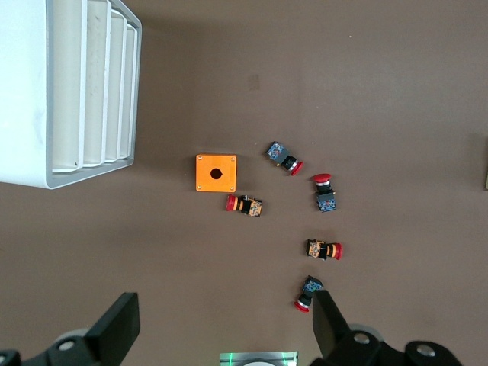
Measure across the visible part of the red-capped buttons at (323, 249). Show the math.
Actual size ≈ 8.1 cm
Opposite edges: (306, 248), (343, 252)
Apparent size = sqrt((343 - 306)^2 + (252 - 248)^2) = 37 px
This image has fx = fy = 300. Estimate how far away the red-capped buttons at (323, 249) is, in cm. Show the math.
Distance = focal length * actual size / apparent size = 300 * 8.1 / 37 = 65.7 cm
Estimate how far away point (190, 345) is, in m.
0.719
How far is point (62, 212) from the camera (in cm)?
65.1
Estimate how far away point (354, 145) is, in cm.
63.5
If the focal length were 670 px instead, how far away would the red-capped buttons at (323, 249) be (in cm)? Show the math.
Distance = focal length * actual size / apparent size = 670 * 8.1 / 37 = 146.7 cm
